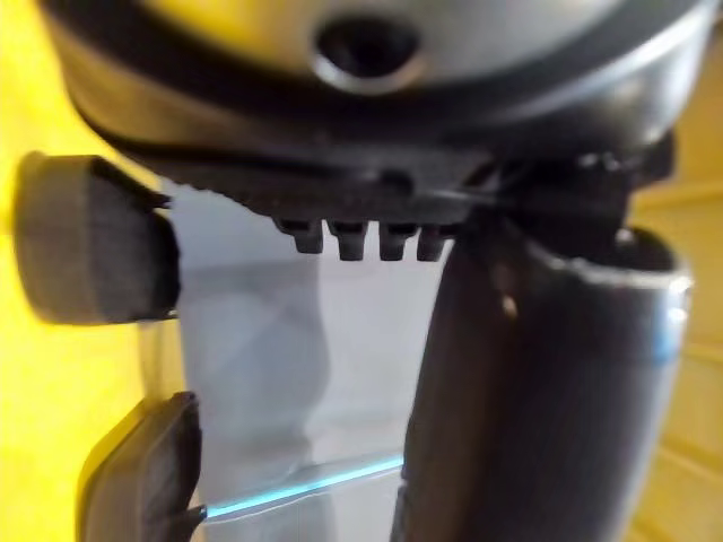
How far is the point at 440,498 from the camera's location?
6.4 centimetres

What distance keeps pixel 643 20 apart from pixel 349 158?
39 mm

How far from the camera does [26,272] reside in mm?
215

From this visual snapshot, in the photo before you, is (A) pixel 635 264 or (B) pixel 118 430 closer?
(A) pixel 635 264

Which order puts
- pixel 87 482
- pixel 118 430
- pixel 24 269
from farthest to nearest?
pixel 118 430
pixel 87 482
pixel 24 269

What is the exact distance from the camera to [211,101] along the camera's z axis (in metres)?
0.045

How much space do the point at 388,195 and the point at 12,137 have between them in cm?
30.6

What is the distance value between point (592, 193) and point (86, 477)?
35.4cm

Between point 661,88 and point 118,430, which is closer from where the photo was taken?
point 661,88

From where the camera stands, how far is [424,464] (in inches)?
2.69

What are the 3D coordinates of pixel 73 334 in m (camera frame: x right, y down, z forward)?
(-0.236, 0.033, 0.262)

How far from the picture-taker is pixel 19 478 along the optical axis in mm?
187

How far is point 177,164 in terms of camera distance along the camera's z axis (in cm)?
5.4

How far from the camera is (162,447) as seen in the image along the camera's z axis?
1.040 ft

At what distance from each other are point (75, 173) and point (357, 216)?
0.883 ft

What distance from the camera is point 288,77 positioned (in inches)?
1.71

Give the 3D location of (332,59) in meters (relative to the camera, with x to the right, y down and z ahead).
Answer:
(-0.006, -0.030, 0.043)

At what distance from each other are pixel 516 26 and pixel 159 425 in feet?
1.357

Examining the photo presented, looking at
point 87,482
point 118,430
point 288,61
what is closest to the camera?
point 288,61

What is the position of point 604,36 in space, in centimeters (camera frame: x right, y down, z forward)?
(2.7, -3.0, 3.9)

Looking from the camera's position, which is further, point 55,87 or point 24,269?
point 55,87

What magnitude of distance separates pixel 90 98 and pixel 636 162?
0.255 ft

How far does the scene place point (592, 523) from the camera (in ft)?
0.156
